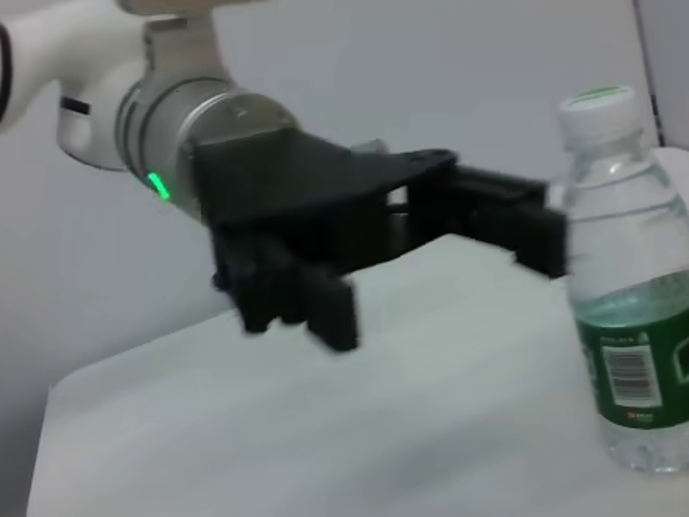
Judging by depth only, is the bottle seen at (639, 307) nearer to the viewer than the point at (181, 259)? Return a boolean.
true
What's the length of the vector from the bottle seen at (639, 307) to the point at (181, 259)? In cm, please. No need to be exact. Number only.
51
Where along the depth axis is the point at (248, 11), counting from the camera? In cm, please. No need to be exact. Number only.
79
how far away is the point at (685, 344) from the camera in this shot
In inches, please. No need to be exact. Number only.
16
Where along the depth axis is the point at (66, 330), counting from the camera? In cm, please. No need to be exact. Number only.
83
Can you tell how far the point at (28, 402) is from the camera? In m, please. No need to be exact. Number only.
0.84
